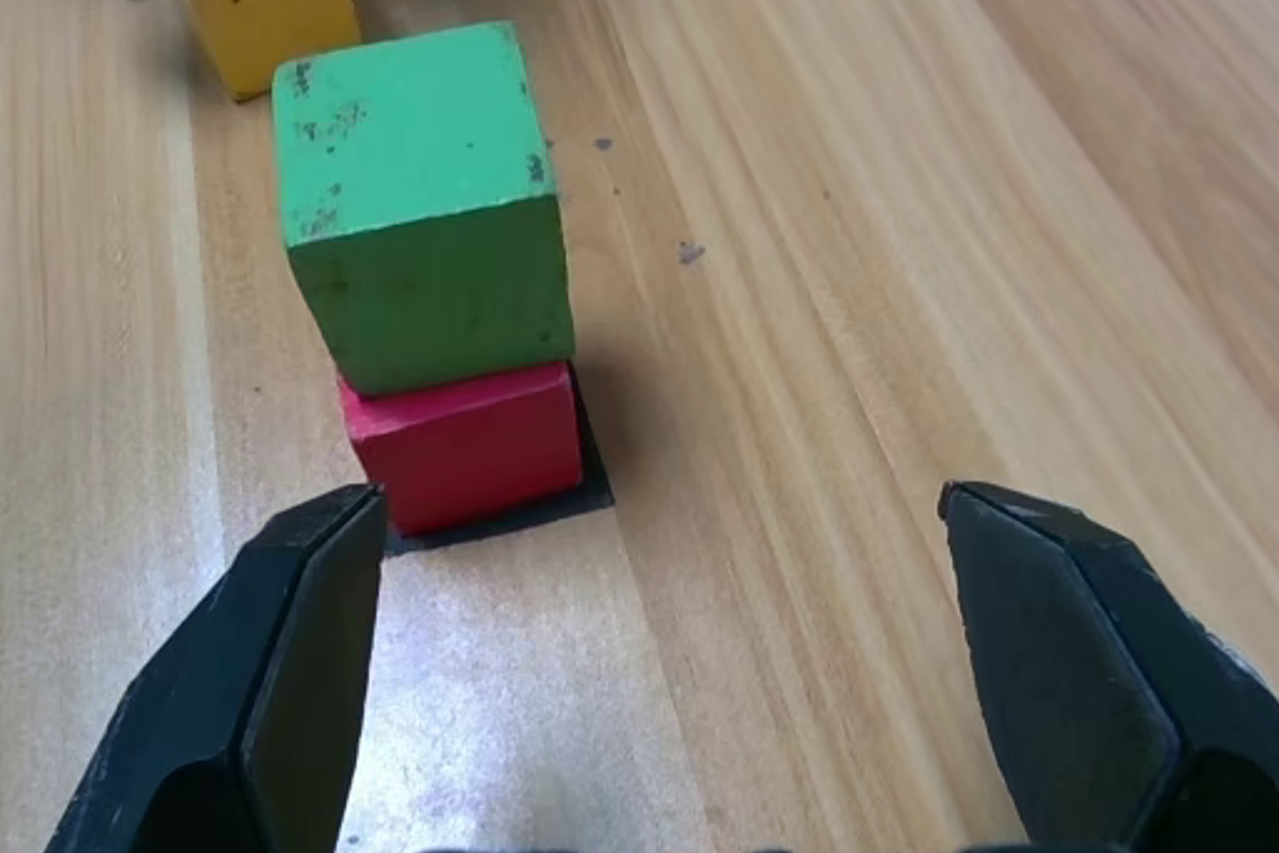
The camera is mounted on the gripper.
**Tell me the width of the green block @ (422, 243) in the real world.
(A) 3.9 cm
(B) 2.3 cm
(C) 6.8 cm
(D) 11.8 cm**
(A)

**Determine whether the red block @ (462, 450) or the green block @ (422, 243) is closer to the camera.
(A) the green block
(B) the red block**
(A)

